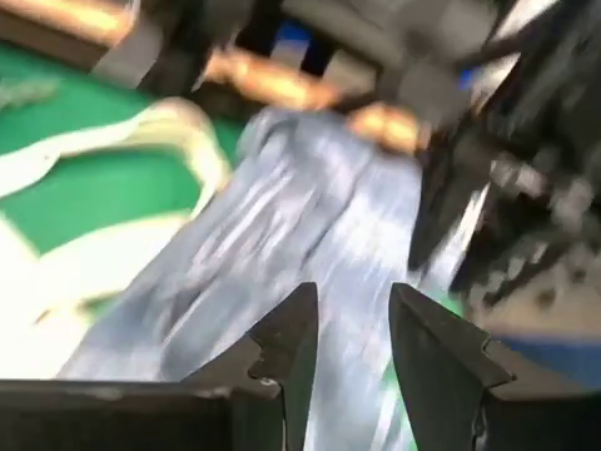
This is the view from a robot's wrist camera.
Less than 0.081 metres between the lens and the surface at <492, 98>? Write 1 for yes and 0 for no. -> 0
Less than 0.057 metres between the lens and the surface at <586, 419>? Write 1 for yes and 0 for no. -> 1
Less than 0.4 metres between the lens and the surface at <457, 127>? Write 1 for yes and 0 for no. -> 1
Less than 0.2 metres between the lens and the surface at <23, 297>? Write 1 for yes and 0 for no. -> 0
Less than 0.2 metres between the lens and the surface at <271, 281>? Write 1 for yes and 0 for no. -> 0
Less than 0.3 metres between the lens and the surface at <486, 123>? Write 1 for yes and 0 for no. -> 1
